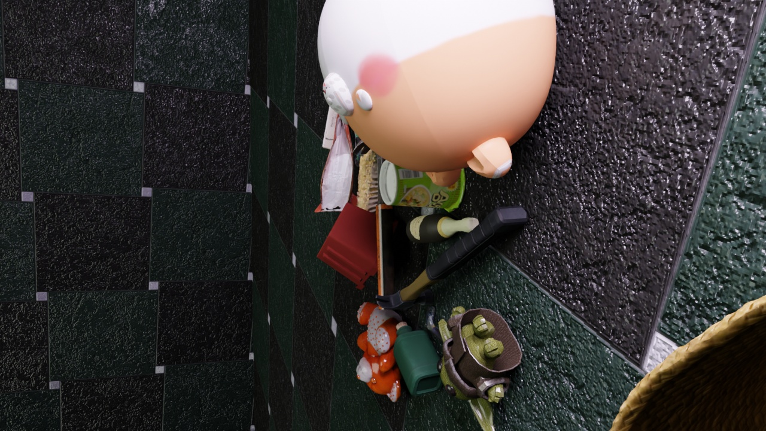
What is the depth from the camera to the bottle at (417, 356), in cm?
95.4
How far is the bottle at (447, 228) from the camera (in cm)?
84.4
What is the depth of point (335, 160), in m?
1.12
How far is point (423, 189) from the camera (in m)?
0.79
